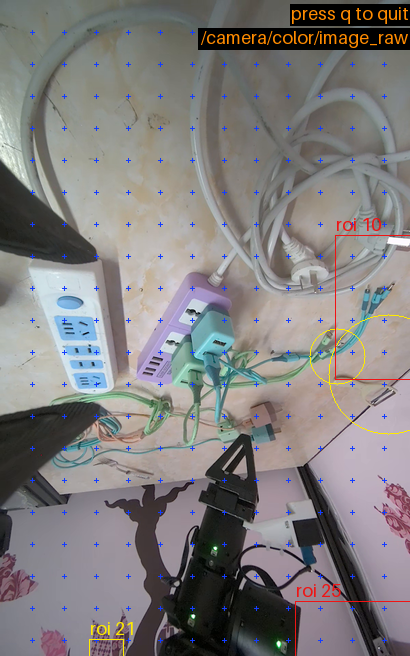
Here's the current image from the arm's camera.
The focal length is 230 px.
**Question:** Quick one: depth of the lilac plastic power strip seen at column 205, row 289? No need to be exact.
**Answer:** 231 millimetres

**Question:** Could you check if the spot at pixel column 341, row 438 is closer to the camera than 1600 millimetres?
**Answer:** yes

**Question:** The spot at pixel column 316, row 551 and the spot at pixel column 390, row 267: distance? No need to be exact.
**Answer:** 836 millimetres

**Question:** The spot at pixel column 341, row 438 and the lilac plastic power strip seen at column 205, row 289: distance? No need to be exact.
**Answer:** 684 millimetres

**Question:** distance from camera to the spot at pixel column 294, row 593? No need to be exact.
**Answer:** 608 millimetres

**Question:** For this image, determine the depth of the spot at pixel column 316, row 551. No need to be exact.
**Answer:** 679 millimetres

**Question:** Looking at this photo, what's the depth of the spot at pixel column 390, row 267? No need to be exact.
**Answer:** 283 millimetres

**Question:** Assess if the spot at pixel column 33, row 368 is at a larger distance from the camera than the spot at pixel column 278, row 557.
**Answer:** no

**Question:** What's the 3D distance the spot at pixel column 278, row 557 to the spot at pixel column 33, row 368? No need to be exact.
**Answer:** 798 millimetres

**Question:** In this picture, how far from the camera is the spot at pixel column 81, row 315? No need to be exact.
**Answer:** 233 millimetres

